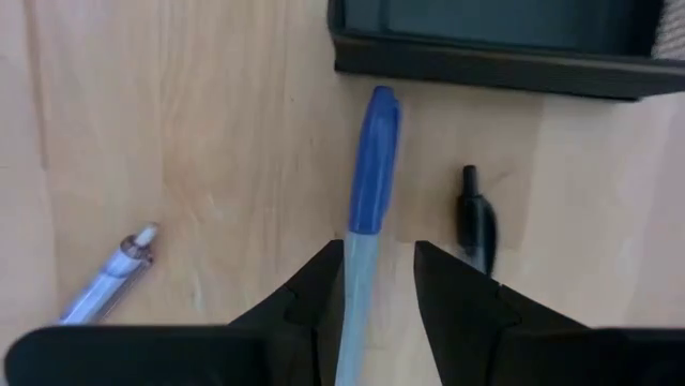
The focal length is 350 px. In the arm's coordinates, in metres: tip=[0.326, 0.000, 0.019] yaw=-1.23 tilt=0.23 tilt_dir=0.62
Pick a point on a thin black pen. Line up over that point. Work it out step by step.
Thin black pen: pixel (476, 226)
Spot straight below the gripper: (375, 231)
Gap right in the picture ≈ 0.039 m
Gap up in the picture ≈ 0.004 m
Picture right, in the arm's axes = (cos(yaw), sin(yaw)) = (cos(-1.23), sin(-1.23)) = (0.334, -0.942)
Picture up, in the arm's axes = (-sin(yaw), cos(yaw)) = (0.942, 0.334)
Move = gap right × picture right + gap up × picture up = 0.039 × (0.334, -0.942) + 0.004 × (0.942, 0.334) = (0.017, -0.035) m
New position = tip + move = (0.326, 0.000) + (0.017, -0.035) = (0.343, -0.035) m
Length of the move = √(0.017² + (-0.035)²) = 0.039 m
Lined up to begin with (within 0.02 m)? 0.039 ≥ 0.02, so no
